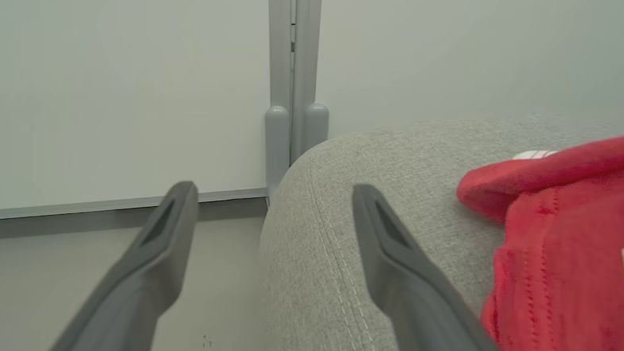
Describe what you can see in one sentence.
Two grey gripper fingers are in front of a rounded piece of furniture covered in grey fabric, with a red cloth item lying on it at the right and pale panels behind.
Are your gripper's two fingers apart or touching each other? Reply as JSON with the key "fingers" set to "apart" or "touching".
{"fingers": "apart"}
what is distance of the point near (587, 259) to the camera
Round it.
5 in
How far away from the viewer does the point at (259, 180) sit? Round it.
27 in
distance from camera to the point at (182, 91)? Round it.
23 in
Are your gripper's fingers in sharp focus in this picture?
No, the gripper fingers look blurry.
